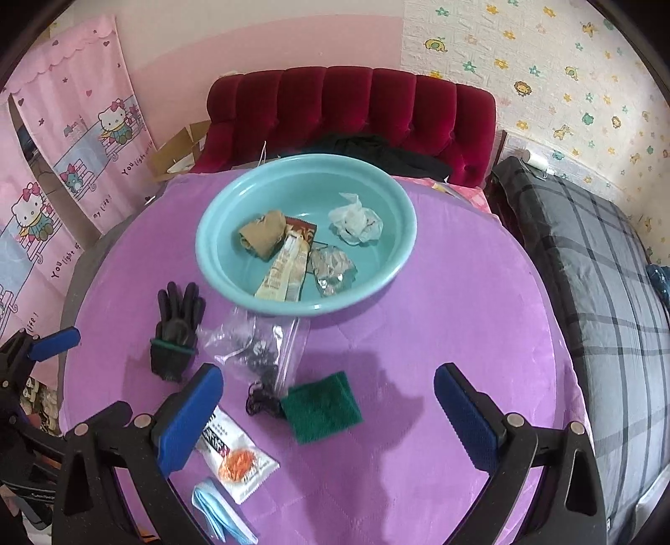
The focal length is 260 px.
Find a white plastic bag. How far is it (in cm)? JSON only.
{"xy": [356, 224], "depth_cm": 35.0}
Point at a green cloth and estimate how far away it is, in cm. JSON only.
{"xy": [319, 409], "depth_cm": 25.6}
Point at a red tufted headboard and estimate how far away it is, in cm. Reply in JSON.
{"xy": [431, 116], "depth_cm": 77.8}
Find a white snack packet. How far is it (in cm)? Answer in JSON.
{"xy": [240, 466], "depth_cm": 22.3}
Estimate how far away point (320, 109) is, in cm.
83.7
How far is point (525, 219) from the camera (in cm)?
79.1
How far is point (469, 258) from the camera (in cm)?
35.7
